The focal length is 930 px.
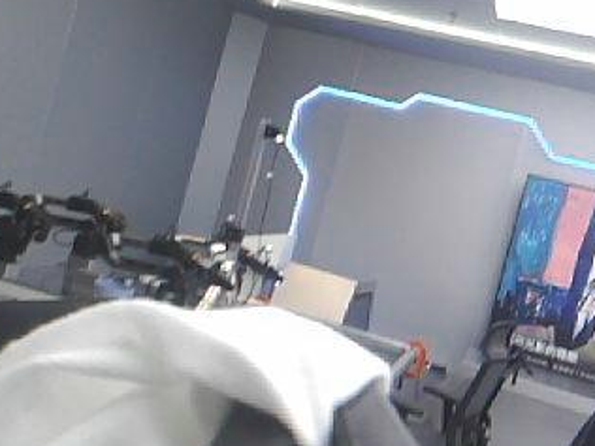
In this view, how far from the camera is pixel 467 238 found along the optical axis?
5217 millimetres

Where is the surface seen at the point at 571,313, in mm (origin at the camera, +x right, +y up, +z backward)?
(1514, -498, -5177)

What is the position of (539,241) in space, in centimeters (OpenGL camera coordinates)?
(135.0, -10.4, -520.0)

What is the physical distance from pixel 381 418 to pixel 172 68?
470.7 cm

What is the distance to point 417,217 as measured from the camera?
5258mm

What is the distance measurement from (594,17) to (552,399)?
2.315 metres

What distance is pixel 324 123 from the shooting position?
5341mm

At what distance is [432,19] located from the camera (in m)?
4.435

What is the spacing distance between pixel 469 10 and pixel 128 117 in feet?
5.534

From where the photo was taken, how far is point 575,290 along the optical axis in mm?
5171

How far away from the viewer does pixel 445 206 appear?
17.160 ft

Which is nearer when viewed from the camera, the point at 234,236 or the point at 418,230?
the point at 234,236

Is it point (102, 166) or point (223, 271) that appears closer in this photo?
point (223, 271)

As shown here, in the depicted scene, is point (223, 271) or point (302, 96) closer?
point (223, 271)

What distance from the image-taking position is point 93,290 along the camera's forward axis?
299.7 centimetres

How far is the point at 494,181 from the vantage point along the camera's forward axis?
5185 mm

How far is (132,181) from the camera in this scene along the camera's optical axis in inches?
187.12

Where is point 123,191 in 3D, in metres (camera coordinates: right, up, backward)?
(-0.879, 0.163, -4.692)

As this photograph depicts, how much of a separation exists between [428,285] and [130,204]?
67.77 inches

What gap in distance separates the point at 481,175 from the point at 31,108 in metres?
2.552

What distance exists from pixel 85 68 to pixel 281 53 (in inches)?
63.11
